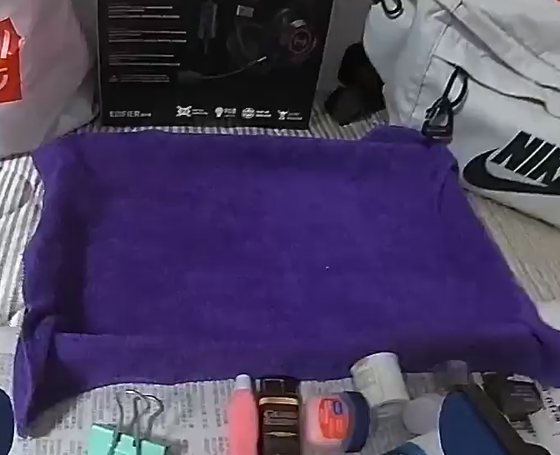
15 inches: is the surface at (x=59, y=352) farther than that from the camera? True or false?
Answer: false
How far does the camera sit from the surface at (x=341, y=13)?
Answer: roughly 0.529 metres
